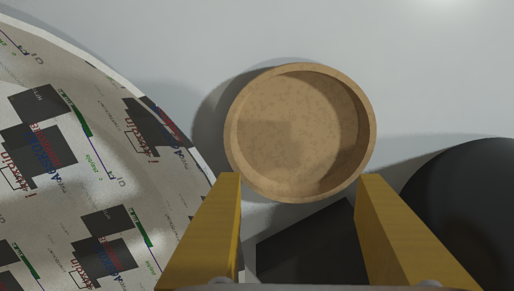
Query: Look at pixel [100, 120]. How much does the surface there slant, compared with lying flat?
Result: about 30 deg
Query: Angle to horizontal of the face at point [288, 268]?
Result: about 0 deg
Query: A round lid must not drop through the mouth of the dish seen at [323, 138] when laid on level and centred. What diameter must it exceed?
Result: about 5 centimeters
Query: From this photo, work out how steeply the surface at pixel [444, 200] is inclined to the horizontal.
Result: about 86 deg
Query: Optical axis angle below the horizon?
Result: about 65 deg
